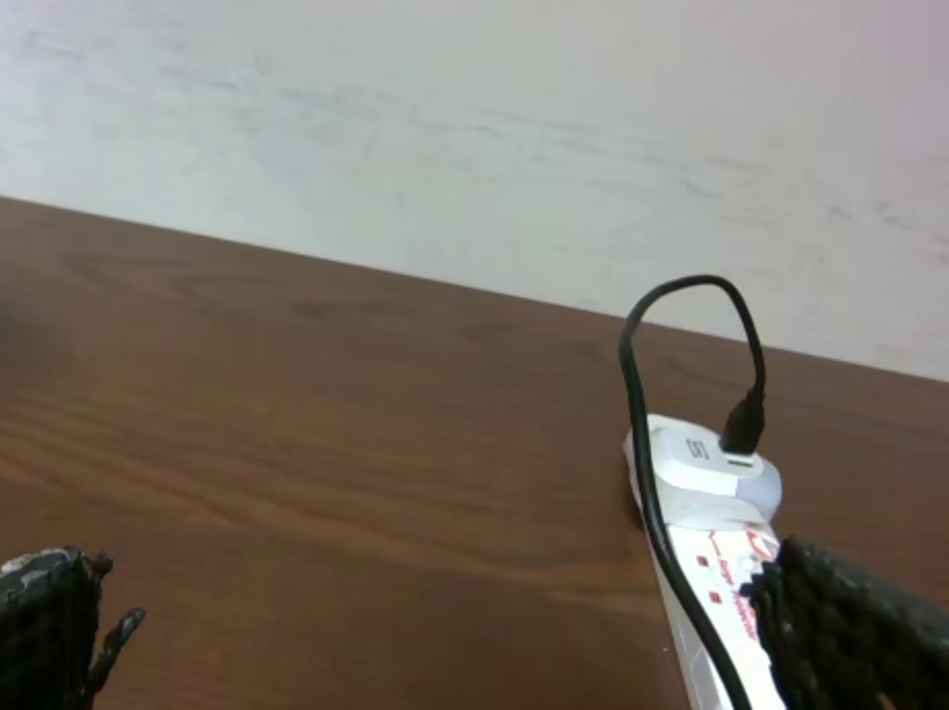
the socket @ [701, 565] depth along approach from the fingertips: 172 millimeters
lateral correction for the socket @ [701, 565]: right
